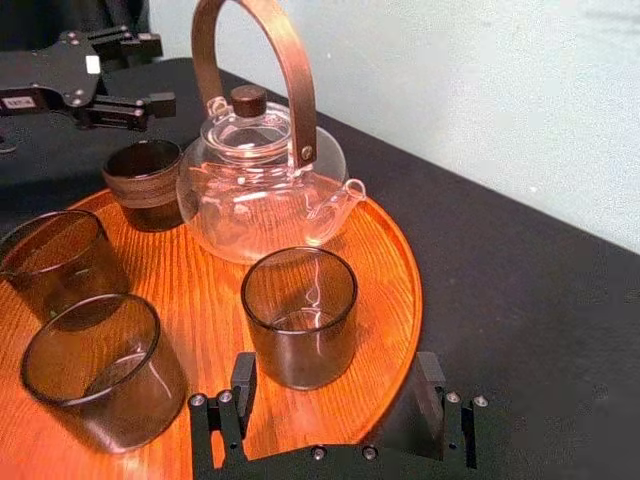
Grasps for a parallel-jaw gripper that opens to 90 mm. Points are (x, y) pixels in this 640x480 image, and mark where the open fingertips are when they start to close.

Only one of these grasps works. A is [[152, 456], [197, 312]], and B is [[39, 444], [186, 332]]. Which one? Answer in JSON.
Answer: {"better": "B", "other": "slips"}

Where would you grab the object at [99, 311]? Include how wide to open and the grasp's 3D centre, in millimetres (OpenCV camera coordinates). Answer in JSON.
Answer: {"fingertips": [[27, 431], [183, 327]], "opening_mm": 86, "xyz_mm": [-113, 70, 213]}

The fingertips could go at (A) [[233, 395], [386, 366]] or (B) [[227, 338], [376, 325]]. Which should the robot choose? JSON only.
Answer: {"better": "B", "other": "slips"}

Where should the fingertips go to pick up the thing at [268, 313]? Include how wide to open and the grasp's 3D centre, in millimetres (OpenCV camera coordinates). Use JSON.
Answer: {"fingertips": [[229, 327], [372, 312]], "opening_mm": 86, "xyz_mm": [-12, 44, 236]}

